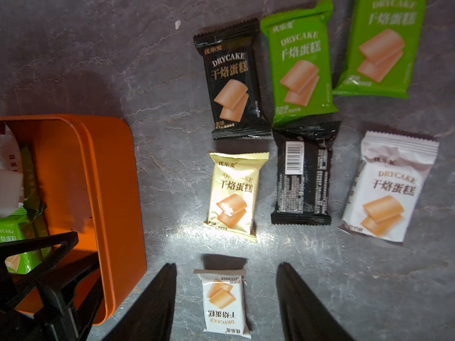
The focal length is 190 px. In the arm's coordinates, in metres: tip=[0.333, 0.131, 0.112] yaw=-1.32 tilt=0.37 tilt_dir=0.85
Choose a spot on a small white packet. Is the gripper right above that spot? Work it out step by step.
Small white packet: pixel (222, 283)
Going straight down, the gripper lands at: (245, 209)
Gap right in the image ≈ -0.021 m
Gap up in the image ≈ -0.078 m
Image right, in the arm's axes = (cos(yaw), sin(yaw)) = (cos(-1.32), sin(-1.32)) = (0.248, -0.969)
Image up, in the arm's axes = (-sin(yaw), cos(yaw)) = (0.969, 0.248)
Move = gap right × image right + gap up × image up = -0.021 × (0.248, -0.969) + (-0.078) × (0.969, 0.248) = (-0.081, 0.001) m
New position = tip + move = (0.333, 0.131) + (-0.081, 0.001) = (0.252, 0.132) m
Length of the move = √((-0.081)² + 0.001²) = 0.081 m
Lined up (within 0.02 m)? 0.081 ≥ 0.02, so no
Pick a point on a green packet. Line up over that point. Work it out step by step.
Green packet: pixel (387, 22)
Going straight down, the gripper lands at: (245, 209)
Gap right in the image ≈ 0.098 m
Gap up in the image ≈ 0.139 m
Image right, in the arm's axes = (cos(yaw), sin(yaw)) = (cos(-1.32), sin(-1.32)) = (0.248, -0.969)
Image up, in the arm's axes = (-sin(yaw), cos(yaw)) = (0.969, 0.248)
Move = gap right × image right + gap up × image up = 0.098 × (0.248, -0.969) + 0.139 × (0.969, 0.248) = (0.159, -0.060) m
New position = tip + move = (0.333, 0.131) + (0.159, -0.060) = (0.492, 0.071) m
Length of the move = √(0.159² + (-0.060)²) = 0.170 m
Lined up before the move (within 0.02 m)? 0.170 ≥ 0.02, so no
